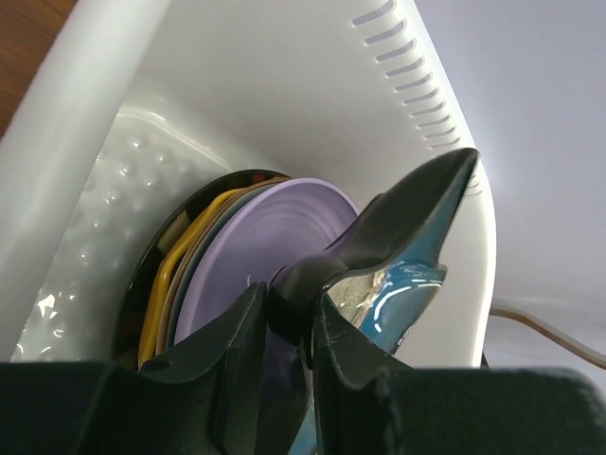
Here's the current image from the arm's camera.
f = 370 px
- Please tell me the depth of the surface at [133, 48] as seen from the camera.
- It's roughly 7.0 centimetres from the lens.
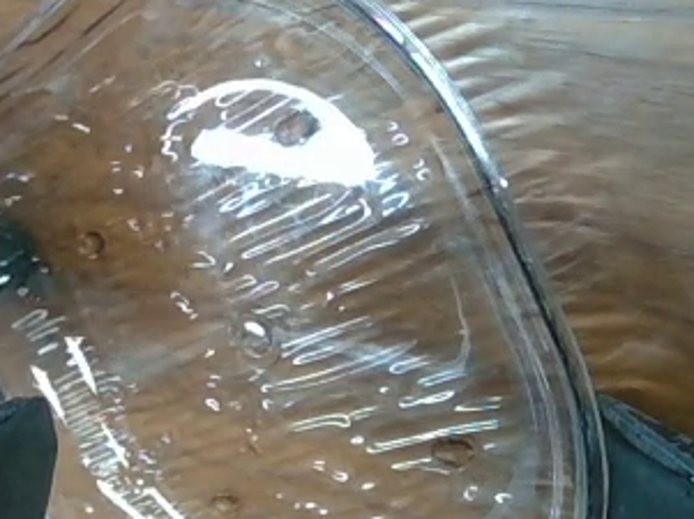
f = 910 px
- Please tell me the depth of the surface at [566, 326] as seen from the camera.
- It's roughly 14.8 centimetres from the lens.
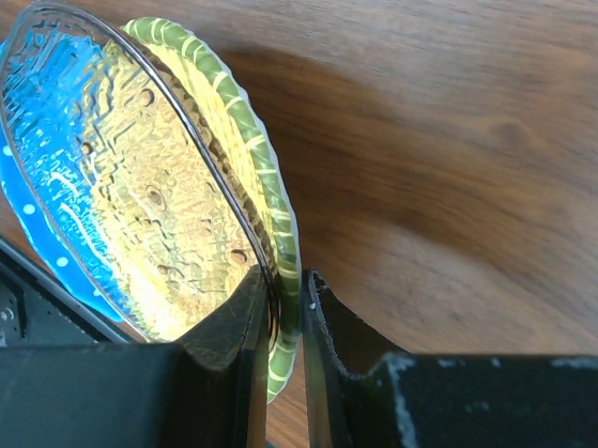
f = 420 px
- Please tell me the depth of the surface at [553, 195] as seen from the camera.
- It's roughly 15.3 centimetres from the lens.
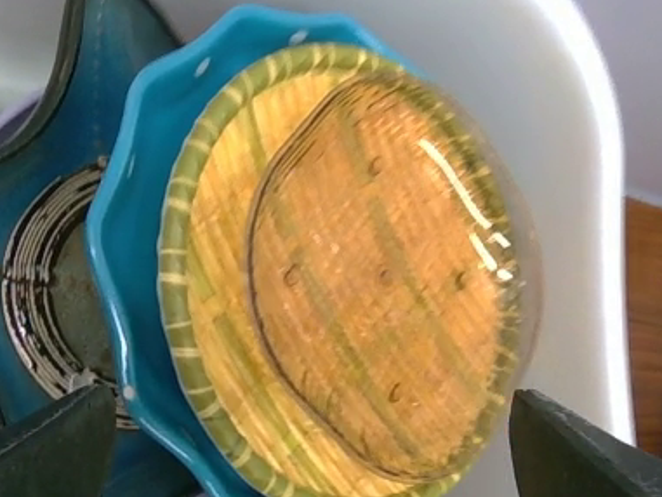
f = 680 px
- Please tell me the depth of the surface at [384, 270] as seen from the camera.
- It's roughly 27.0 centimetres from the lens.
